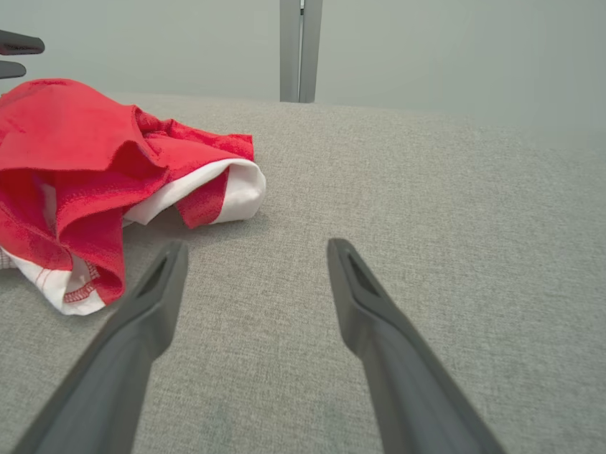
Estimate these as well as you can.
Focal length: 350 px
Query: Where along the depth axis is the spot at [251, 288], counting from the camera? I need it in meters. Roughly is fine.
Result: 0.18 meters from the camera.
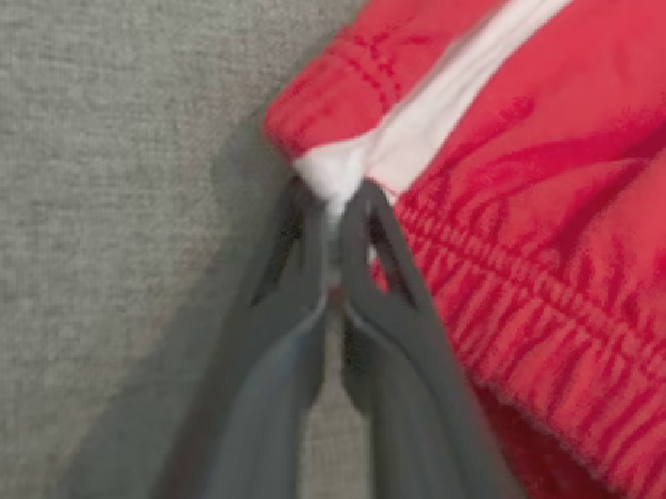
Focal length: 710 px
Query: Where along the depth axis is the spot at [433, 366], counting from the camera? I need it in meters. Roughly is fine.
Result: 0.08 meters from the camera.
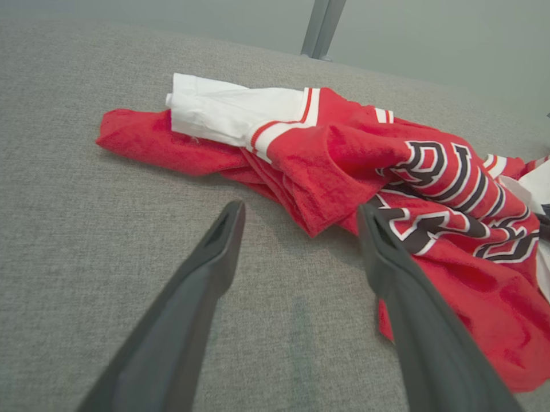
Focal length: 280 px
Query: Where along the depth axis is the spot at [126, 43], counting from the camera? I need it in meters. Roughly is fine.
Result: 0.25 meters from the camera.
